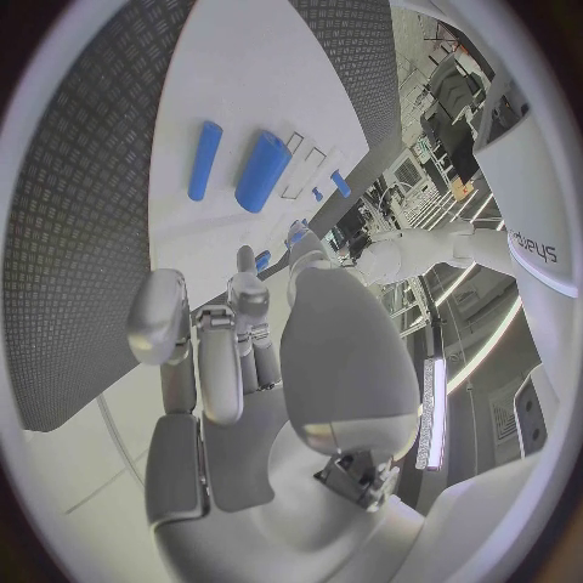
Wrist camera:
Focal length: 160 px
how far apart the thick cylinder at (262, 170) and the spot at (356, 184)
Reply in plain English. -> The real-world distance between the thick cylinder at (262, 170) and the spot at (356, 184) is approximately 45.4 cm.
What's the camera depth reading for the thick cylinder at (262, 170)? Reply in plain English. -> Relative to the camera, the thick cylinder at (262, 170) sits at a depth of 12.8 cm.
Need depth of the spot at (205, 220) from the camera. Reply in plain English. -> The spot at (205, 220) has a depth from the camera of 16.2 cm.
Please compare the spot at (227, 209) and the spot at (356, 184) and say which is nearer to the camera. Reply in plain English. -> Between the spot at (227, 209) and the spot at (356, 184), the one more in the foreground is the spot at (227, 209).
